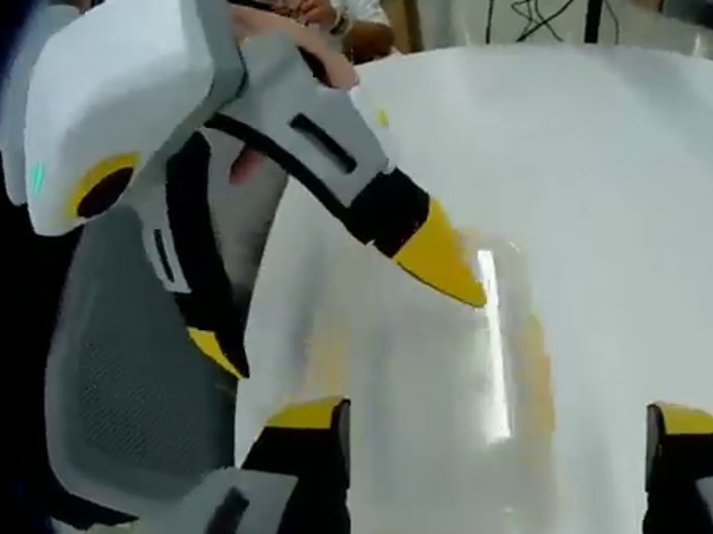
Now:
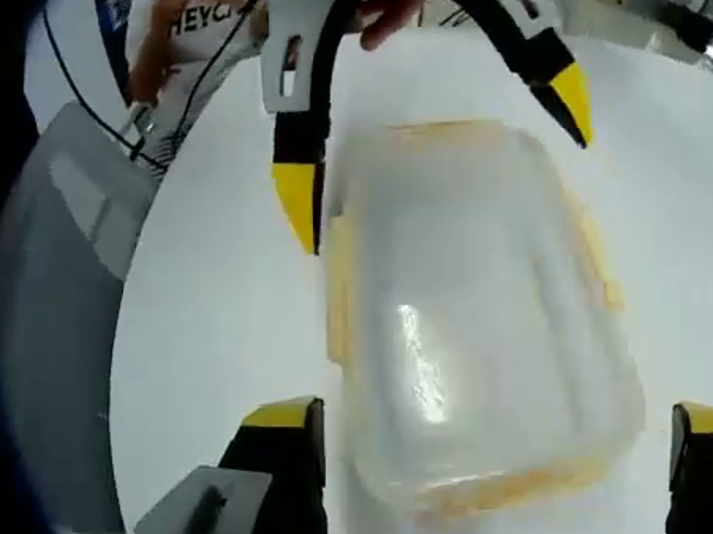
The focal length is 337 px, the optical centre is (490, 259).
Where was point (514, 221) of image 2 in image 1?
[603, 174]
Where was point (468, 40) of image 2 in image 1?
[545, 54]
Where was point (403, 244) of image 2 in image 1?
[532, 186]
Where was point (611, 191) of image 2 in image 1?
[665, 158]
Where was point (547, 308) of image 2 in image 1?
[631, 224]
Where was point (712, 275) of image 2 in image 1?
out of view
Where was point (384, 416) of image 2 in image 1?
[531, 285]
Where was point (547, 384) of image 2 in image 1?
[636, 267]
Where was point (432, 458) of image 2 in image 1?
[565, 312]
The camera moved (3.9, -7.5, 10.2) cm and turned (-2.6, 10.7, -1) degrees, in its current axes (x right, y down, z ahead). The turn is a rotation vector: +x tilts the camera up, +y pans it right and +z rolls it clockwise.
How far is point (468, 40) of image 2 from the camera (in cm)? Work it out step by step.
Match in image 1: (545, 54)
Lens distortion: too large to triangulate
Depth ~ 40.3 cm
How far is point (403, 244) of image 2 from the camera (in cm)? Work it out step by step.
Match in image 1: (532, 186)
Lens distortion: small
Without the rotation = (532, 186) rotated by (2.6, -10.7, 1) degrees = (470, 170)
Parallax in y = 170 - 244 = -74 px
Pixels from centre = 170 - 259 = -89 px
Depth = (focal length * move down - pixels from centre * move ahead) / parallax = (337 * (-7.5) - (-89) * 10.2) / (-74) = (-2527.5 - (-907.8)) / (-74) = -1619.7 / (-74) = 21.9 cm
